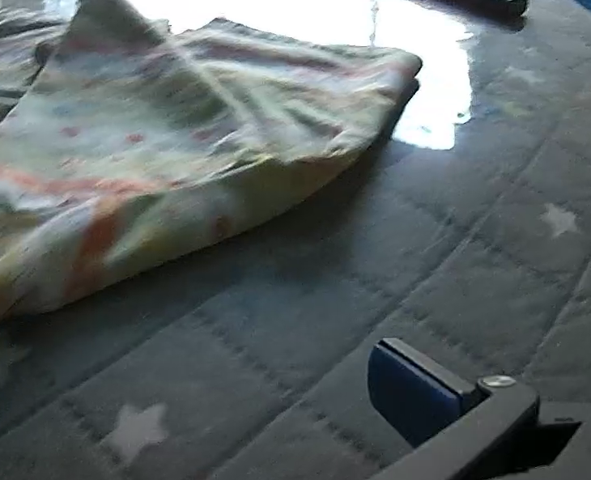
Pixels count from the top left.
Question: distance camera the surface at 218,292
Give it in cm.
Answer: 22.9 centimetres from the camera.

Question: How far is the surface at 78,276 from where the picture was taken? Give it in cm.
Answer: 21.4 centimetres or so.

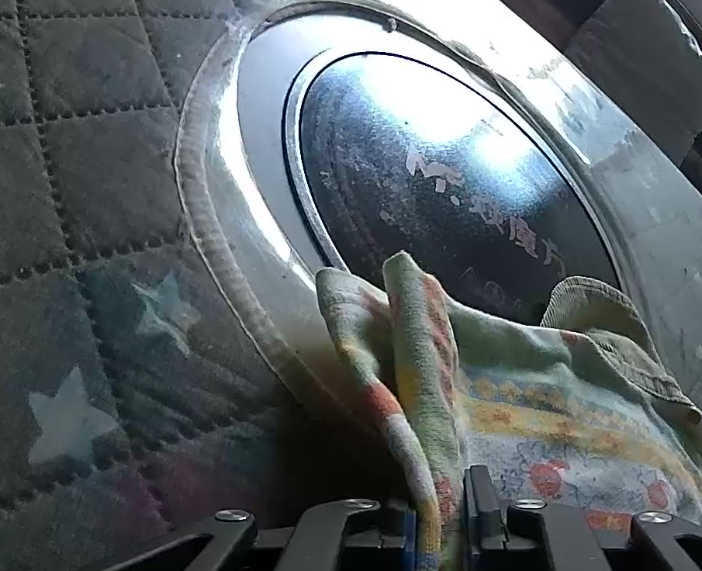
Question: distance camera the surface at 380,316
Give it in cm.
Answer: 17.2 centimetres from the camera.

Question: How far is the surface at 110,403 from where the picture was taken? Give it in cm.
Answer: 13.3 centimetres or so.

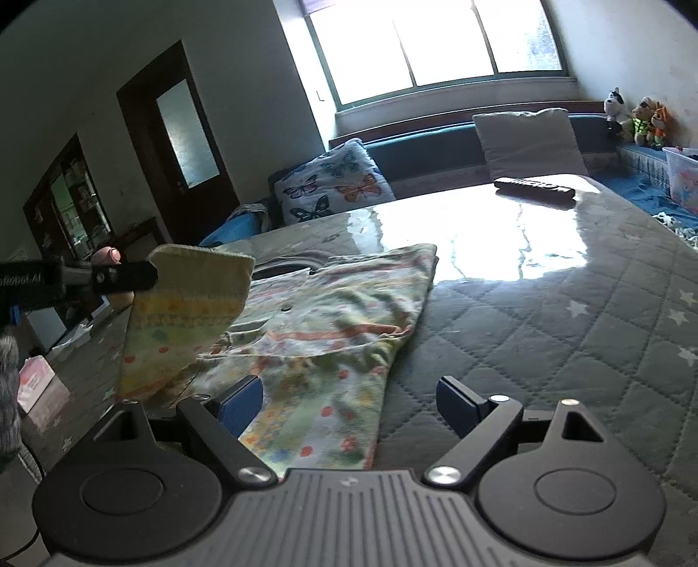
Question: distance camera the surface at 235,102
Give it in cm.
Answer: 187.6 centimetres from the camera.

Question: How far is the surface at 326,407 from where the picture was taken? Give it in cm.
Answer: 21.4 centimetres or so.

